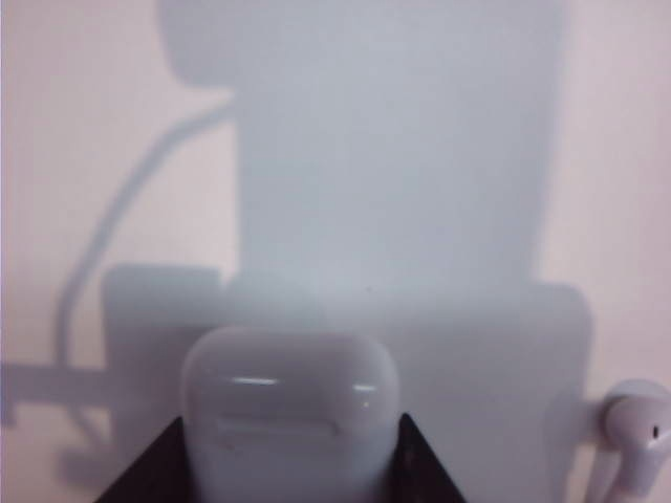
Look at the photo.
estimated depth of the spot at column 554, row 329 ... 11.1 cm
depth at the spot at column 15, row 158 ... 11.5 cm
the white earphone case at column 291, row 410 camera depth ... 8.5 cm
